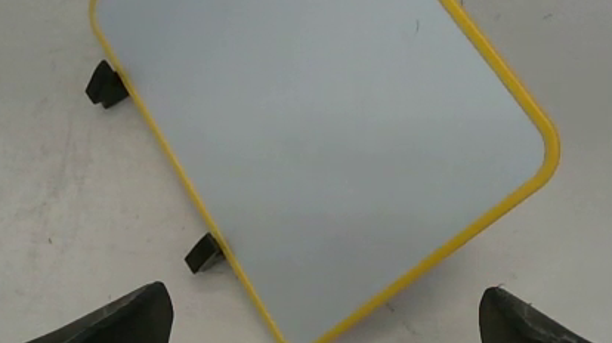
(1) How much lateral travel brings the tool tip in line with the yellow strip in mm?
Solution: With respect to the gripper tips, the lateral displacement of the yellow strip is 93 millimeters to the right.
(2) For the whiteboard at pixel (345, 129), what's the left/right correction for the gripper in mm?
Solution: Compared with the fingertips, the whiteboard sits off to the side by 4 millimeters to the right.
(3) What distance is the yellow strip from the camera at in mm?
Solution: Judging by eye, the yellow strip is 248 millimeters from the camera.
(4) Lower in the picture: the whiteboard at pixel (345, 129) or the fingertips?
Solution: The fingertips are lower in the picture.
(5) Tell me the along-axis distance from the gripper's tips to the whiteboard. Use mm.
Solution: The forward distance from the fingertips along the tool axis to the whiteboard is 155 millimeters.
